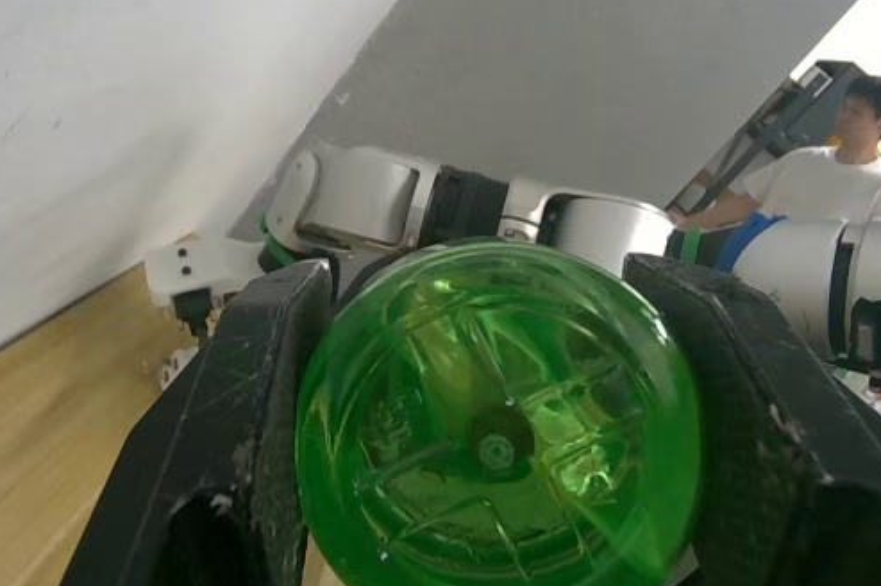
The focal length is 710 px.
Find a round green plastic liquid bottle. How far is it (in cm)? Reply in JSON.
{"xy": [497, 413], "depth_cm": 7.7}
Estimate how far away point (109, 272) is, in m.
0.501
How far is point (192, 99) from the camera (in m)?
0.390
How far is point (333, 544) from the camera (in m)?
0.074
